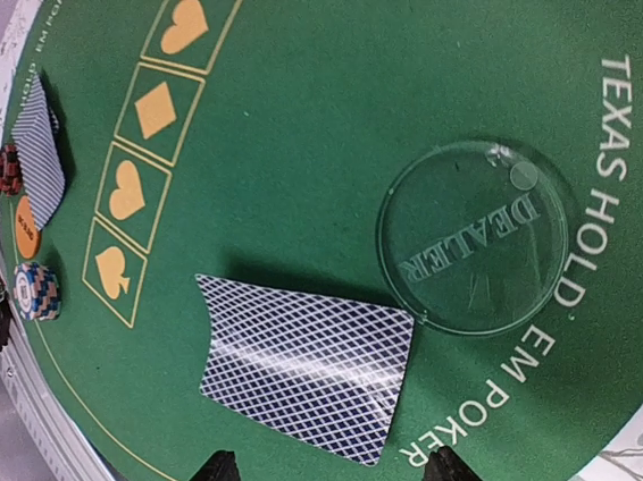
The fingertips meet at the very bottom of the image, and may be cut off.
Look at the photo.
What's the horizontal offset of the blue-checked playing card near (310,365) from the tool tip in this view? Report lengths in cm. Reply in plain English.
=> The left/right displacement of the blue-checked playing card near (310,365) relative to the tool tip is 0.7 centimetres to the left.
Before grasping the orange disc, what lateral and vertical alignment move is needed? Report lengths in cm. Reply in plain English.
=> For the TCP to aim directly at the orange disc, the required in-plane correction is 22.8 centimetres to the left and 1.2 centimetres up.
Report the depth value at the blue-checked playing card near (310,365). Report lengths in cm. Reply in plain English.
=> From where the picture was taken, the blue-checked playing card near (310,365) is about 13.9 centimetres away.
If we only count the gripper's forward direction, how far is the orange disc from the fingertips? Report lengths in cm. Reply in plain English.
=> Along the gripper's pointing direction, the orange disc lies ahead of the fingertips by 16.0 centimetres.
